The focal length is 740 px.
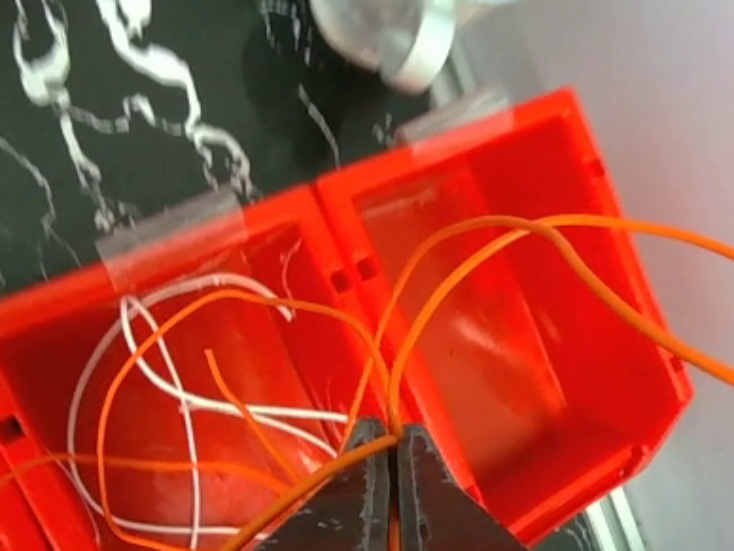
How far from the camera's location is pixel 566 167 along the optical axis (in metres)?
0.309

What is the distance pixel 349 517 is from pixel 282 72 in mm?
278

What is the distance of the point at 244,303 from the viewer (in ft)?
1.041

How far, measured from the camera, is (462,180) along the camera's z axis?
1.188 feet

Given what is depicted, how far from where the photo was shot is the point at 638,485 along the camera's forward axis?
426 millimetres

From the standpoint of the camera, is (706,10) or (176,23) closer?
(706,10)

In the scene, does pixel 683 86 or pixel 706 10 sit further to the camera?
pixel 683 86

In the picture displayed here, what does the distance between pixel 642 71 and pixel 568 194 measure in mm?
68

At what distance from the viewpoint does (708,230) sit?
12.84 inches

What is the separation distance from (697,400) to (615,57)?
173 mm

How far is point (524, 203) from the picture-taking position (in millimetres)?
340

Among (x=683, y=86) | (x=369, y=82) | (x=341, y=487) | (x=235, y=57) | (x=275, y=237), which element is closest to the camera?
(x=341, y=487)

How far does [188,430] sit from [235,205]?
0.109 metres

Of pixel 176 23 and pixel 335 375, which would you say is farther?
pixel 176 23

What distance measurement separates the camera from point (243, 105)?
1.088ft

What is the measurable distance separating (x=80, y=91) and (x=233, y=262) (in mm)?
90

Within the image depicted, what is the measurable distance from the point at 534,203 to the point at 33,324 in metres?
0.212

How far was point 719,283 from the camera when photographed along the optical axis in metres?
0.330

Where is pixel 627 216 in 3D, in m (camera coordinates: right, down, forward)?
(0.129, -0.029, 0.364)

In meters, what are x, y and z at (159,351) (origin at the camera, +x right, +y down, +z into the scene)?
(-0.083, 0.031, 0.301)

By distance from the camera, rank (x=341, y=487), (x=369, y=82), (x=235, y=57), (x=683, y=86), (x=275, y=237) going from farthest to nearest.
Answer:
(x=369, y=82) → (x=235, y=57) → (x=683, y=86) → (x=275, y=237) → (x=341, y=487)

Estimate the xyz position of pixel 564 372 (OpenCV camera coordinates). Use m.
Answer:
(0.099, 0.048, 0.364)

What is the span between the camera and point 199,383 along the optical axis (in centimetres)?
30.6
